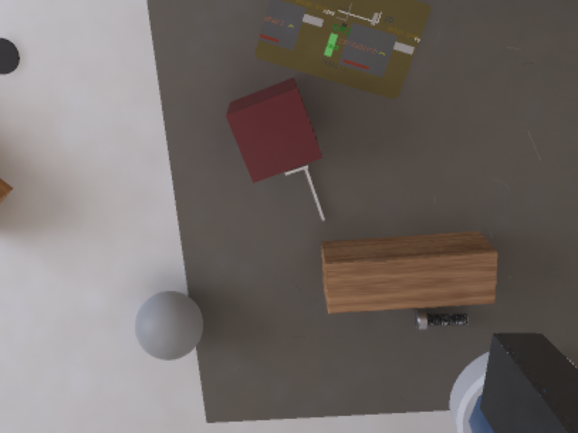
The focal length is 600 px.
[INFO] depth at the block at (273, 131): 12.3 in
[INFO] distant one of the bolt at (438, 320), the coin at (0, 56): the bolt
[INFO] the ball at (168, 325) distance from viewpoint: 13.9 in
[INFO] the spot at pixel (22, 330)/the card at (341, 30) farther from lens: the spot at pixel (22, 330)
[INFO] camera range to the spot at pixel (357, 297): 14.1 in
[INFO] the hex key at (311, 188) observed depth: 14.3 in
